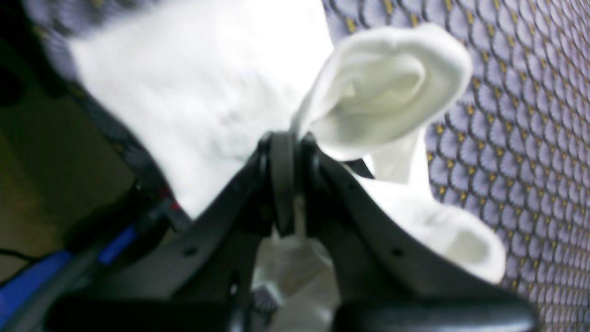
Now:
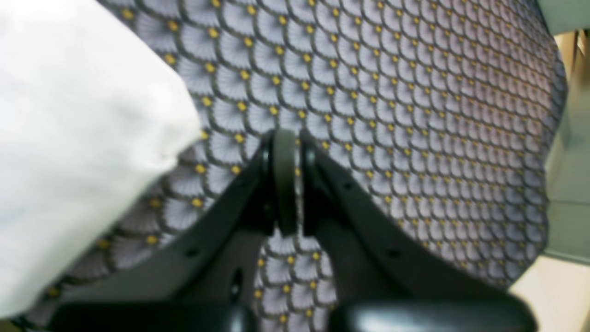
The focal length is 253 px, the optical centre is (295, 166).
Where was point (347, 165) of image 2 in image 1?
[506, 248]
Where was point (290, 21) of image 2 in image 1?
[498, 120]
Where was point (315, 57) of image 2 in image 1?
[508, 152]
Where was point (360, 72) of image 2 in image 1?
[539, 167]
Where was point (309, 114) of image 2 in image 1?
[491, 201]
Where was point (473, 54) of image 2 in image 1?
out of view
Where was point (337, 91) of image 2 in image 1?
[517, 183]
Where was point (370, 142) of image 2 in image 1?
[529, 230]
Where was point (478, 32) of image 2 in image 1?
out of view
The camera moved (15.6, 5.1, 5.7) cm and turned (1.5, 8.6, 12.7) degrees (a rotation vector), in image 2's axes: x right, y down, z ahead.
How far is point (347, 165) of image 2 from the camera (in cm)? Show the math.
In image 1: (506, 248)
Lens distortion: small
Corrected for the turn = (506, 248) rotated by (-1.5, -8.6, -12.7) degrees = (461, 206)
Shift in x = 461 - 347 = 114 px
Pixels from centre = 461 - 295 = 166 px
Depth = (focal length * move right - pixels from centre * move ahead) / shift = (253 * 15.6 - 166 * 5.7) / 114 = (3946.8 - 946.2) / 114 = 3000.6 / 114 = 26.3 cm
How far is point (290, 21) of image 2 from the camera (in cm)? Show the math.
In image 1: (498, 120)
Lens distortion: small
Corrected for the turn = (498, 120) rotated by (-1.5, -8.6, -12.7) degrees = (429, 96)
Shift in x = 429 - 290 = 139 px
Pixels from centre = 429 - 295 = 134 px
Depth = (focal length * move right - pixels from centre * move ahead) / shift = (253 * 15.6 - 134 * 5.7) / 139 = (3946.8 - 763.8) / 139 = 3183 / 139 = 22.9 cm
